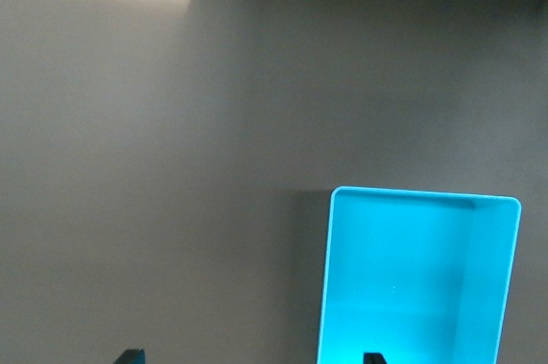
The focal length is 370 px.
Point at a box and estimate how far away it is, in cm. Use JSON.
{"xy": [415, 300], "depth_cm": 58.9}
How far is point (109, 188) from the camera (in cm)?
57.0
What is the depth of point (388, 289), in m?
0.587
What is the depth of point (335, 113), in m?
0.548
